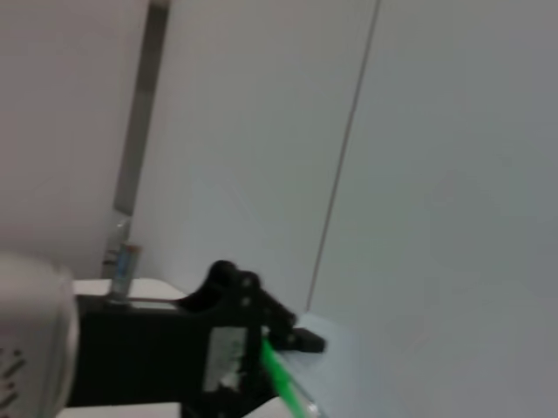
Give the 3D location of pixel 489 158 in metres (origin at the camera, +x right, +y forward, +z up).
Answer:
(0.186, 0.483, 0.047)

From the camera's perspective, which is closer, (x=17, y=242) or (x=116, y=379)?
(x=116, y=379)

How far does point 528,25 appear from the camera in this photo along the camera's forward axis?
0.466 metres

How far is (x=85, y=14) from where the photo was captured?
77.8cm

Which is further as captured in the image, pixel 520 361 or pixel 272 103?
pixel 272 103

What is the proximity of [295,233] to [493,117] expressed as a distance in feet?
0.868

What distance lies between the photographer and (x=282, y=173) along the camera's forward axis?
66.5cm

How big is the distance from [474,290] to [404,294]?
7.3 cm

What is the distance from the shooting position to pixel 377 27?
1.878 feet

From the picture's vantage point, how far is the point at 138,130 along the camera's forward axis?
36.14 inches

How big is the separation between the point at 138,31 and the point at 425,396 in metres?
0.685

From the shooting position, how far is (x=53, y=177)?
2.626 ft

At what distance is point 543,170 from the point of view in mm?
453

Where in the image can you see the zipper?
(282, 375)

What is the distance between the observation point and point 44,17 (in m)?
0.736

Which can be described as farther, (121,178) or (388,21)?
(121,178)

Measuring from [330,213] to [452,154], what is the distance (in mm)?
160

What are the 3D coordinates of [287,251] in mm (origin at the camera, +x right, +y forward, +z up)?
(3, 652, -51)
